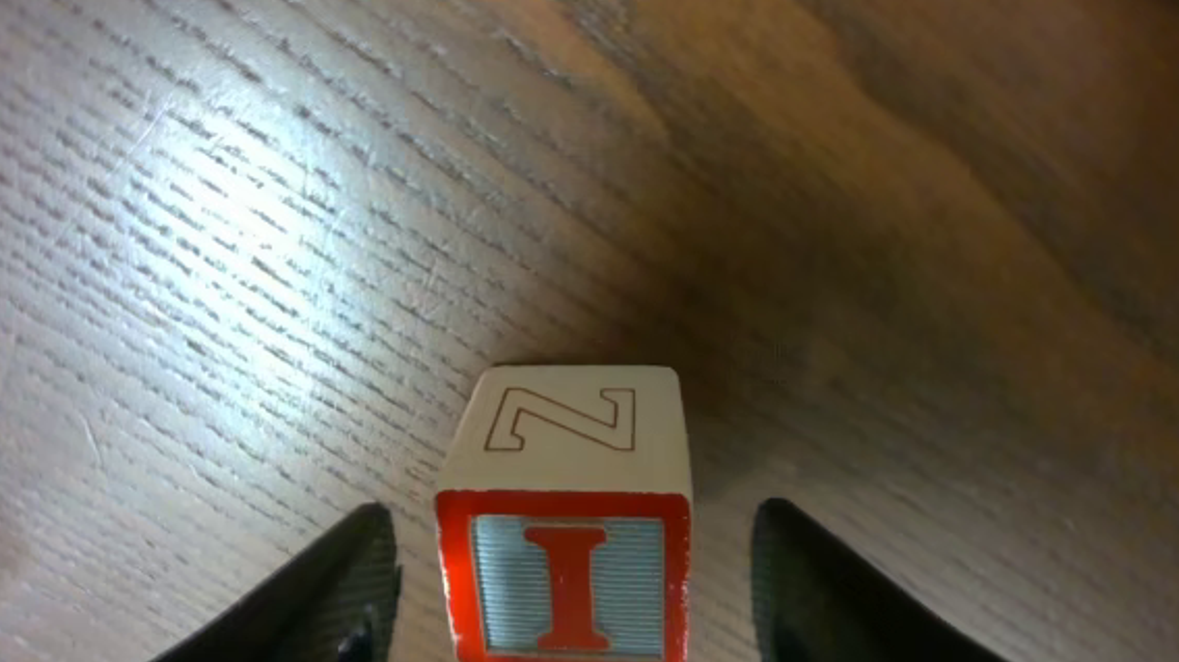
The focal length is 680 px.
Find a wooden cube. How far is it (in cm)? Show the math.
Pixel: (563, 494)
Edge pixels: (439, 522), (690, 522)
Size in pixels = 690 - 439 = 251 px
Actual size ≈ 2.9 cm
Distance = focal length * actual size / size in pixels = 680 * 2.9 / 251 = 7.9 cm
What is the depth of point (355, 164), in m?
0.094
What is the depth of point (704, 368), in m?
0.101
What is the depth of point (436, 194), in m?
0.094
